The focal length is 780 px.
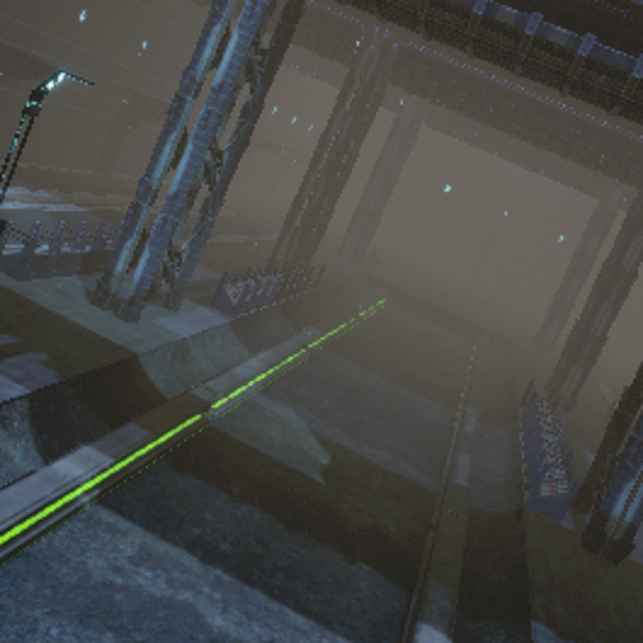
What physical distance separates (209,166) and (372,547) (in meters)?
10.5

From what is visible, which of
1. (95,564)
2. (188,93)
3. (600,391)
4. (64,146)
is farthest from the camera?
(600,391)

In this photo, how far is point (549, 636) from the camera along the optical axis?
14.2 m

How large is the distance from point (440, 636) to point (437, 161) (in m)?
66.6

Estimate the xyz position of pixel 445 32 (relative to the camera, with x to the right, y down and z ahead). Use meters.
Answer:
(3.18, -7.41, 19.06)

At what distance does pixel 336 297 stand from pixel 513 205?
4041 cm

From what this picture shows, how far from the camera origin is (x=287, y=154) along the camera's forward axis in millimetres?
70077

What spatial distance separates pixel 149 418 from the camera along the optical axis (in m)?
16.8

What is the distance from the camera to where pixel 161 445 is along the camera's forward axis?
1714 centimetres

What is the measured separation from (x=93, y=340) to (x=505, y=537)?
10.9 meters

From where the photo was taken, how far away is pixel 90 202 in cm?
3383

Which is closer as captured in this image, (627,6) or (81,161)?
(627,6)

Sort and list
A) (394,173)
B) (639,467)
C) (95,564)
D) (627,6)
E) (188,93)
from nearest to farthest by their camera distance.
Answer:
(95,564), (627,6), (639,467), (188,93), (394,173)

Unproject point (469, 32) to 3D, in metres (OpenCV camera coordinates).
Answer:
(3.63, -7.08, 18.17)

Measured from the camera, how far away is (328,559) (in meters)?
15.9

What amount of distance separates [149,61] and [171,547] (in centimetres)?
3440

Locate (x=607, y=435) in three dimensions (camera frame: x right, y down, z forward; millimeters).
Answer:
(7763, 3007, 20906)

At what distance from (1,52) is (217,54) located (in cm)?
1312

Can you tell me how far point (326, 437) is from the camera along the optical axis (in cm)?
2215

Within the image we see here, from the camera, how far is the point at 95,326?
19.7 m

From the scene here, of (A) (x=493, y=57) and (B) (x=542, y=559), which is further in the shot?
(A) (x=493, y=57)

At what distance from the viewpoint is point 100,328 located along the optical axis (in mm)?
19621

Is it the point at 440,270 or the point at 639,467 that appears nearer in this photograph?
the point at 639,467
